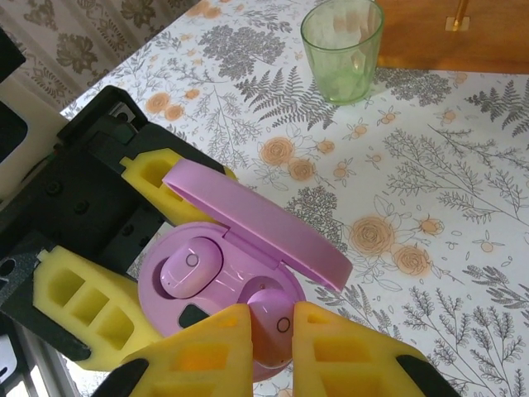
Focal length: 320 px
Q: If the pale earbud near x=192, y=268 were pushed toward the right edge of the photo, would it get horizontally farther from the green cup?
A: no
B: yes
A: A
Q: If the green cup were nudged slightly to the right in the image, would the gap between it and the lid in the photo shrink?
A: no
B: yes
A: A
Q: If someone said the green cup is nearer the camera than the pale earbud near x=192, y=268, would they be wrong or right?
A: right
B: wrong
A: B
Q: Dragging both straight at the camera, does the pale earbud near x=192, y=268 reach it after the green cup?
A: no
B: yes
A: A
